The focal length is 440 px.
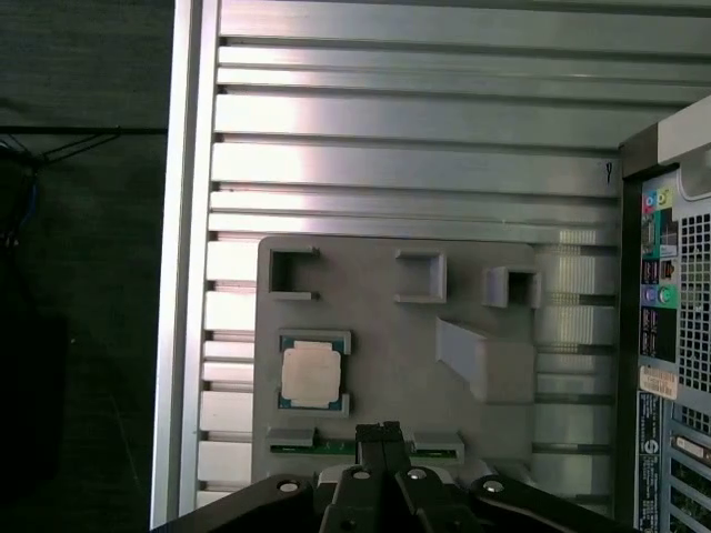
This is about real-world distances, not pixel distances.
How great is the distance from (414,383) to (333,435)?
7.5cm

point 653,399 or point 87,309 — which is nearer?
point 653,399

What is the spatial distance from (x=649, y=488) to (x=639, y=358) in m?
0.099

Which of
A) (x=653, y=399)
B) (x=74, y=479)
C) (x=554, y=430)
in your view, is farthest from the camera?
(x=74, y=479)

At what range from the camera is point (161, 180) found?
121.7 cm

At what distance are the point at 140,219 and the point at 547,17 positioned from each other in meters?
1.137

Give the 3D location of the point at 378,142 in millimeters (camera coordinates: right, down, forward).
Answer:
(20, -104, 358)

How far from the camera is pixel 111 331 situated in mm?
1196

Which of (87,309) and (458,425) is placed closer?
(458,425)

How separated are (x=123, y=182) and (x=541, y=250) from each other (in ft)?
3.912

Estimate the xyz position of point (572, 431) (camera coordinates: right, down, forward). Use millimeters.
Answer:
(176, 128, 350)

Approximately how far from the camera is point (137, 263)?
1.206 meters

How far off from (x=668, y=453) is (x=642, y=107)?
27.1 centimetres

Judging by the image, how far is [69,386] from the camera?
119.0 centimetres

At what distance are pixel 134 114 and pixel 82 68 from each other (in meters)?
0.207

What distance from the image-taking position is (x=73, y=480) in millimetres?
1185

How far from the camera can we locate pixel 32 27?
4.074ft

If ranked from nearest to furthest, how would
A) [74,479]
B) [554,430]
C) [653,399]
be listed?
[653,399]
[554,430]
[74,479]

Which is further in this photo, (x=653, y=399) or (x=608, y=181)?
(x=608, y=181)

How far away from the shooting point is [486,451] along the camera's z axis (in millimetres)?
342

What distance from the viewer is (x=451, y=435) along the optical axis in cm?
33.7

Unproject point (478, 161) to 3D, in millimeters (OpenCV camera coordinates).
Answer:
(101, -88, 355)

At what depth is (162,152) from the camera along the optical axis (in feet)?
4.003
